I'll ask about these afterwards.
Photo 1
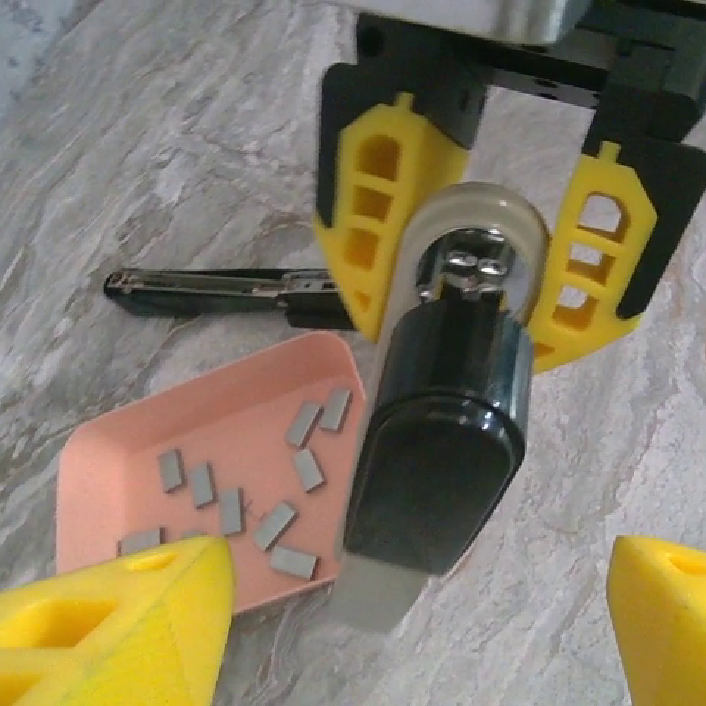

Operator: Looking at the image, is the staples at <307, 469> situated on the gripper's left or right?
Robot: left
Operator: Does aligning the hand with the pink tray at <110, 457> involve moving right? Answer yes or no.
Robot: no
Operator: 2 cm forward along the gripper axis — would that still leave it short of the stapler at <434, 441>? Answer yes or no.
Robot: no
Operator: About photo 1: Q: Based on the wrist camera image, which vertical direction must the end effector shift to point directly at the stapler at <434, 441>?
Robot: up
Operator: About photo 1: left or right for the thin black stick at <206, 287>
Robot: left
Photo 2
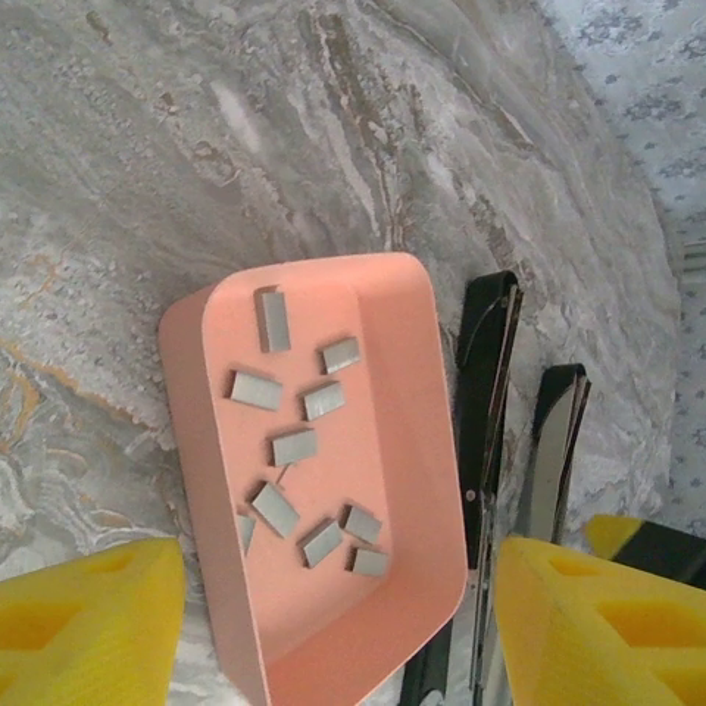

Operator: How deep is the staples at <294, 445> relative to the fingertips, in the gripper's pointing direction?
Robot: 15.1 cm
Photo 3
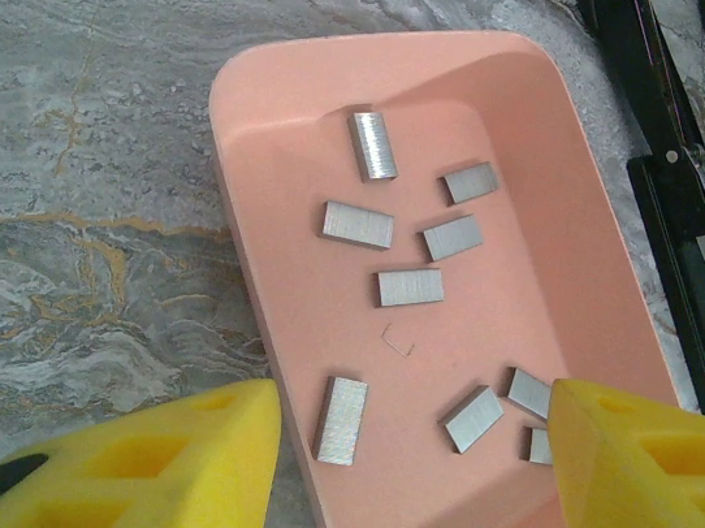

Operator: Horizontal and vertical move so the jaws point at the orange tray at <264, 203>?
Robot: left by 5.0 cm, then up by 0.1 cm
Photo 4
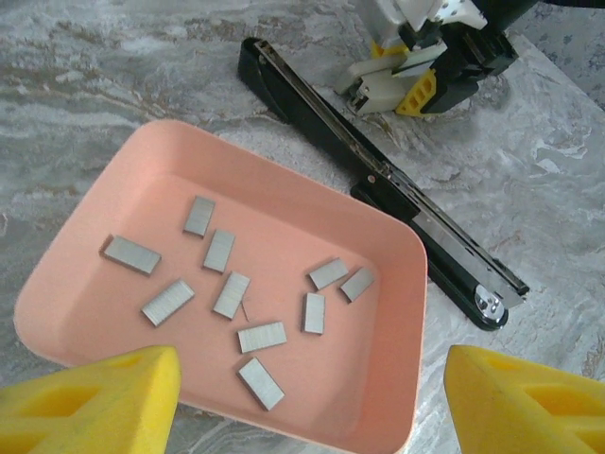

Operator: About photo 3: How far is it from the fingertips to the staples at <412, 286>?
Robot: 9.3 cm
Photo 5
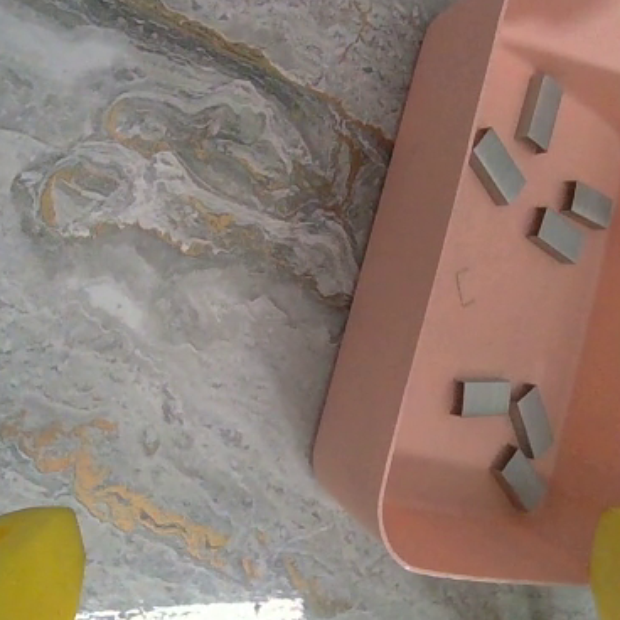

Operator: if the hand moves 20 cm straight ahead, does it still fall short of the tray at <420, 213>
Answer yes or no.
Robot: no
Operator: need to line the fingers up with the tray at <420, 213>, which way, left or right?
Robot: right
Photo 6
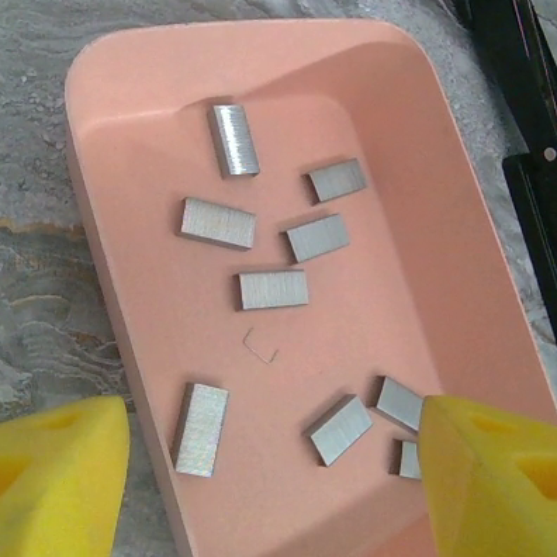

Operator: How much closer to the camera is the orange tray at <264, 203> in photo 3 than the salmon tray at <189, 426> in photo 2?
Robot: 4.0 cm
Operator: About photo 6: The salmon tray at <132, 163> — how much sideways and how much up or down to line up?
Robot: left by 4.6 cm, then up by 1.0 cm
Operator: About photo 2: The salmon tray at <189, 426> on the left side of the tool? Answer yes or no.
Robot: yes
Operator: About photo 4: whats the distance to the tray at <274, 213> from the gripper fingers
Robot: 16.1 cm
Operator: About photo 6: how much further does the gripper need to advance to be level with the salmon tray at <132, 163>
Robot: 10.2 cm
